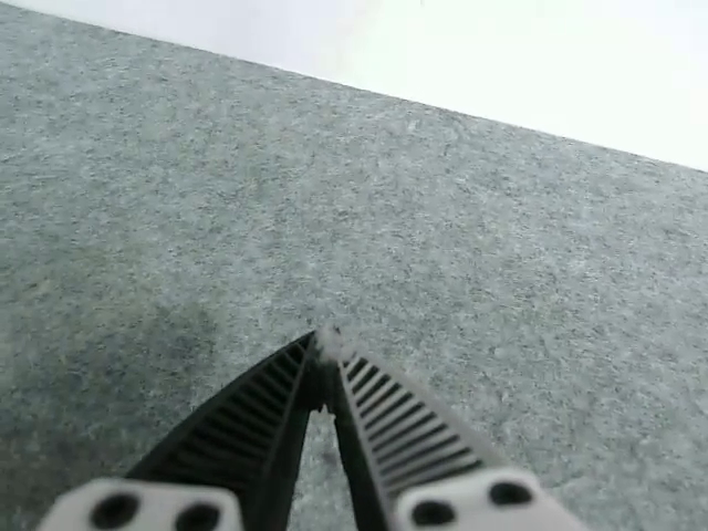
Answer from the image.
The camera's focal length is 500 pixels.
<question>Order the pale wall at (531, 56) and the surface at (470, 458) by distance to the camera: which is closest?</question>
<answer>The surface at (470, 458)</answer>
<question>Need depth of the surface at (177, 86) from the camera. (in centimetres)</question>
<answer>33.6 cm</answer>
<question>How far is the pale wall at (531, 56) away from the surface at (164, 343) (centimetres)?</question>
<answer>27.2 cm</answer>
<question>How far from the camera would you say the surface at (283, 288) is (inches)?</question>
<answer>9.8 in</answer>
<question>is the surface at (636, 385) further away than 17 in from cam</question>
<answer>Nope</answer>
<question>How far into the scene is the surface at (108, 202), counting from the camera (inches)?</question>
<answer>10.6 in</answer>
